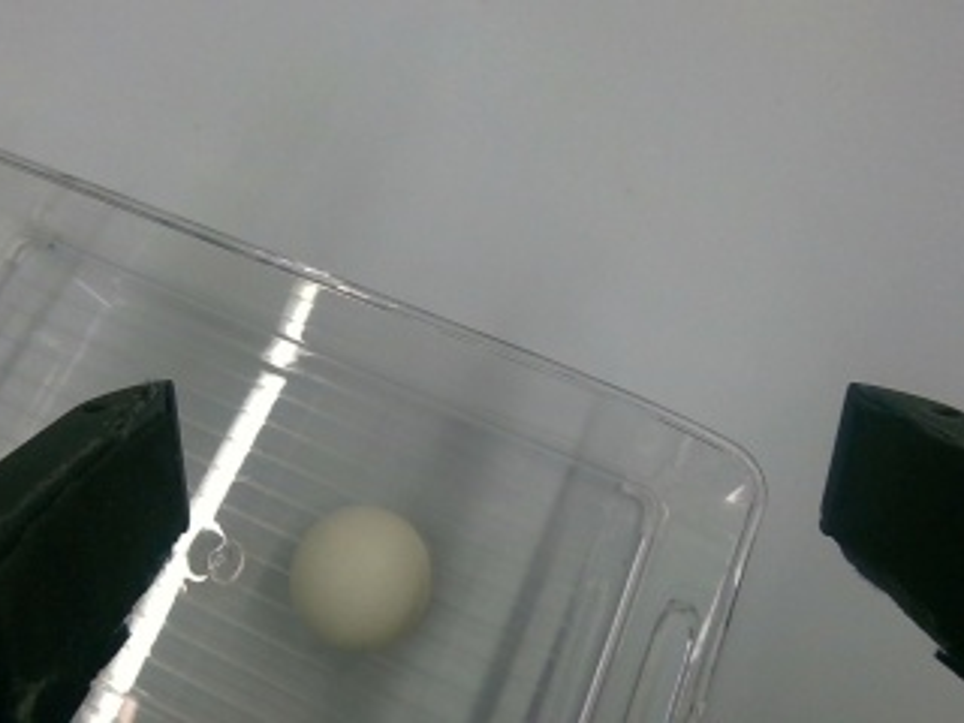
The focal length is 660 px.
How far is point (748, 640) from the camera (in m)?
0.215
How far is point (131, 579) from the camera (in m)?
0.076
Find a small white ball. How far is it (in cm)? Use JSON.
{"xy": [359, 576], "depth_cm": 19.1}
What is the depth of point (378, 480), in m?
0.228
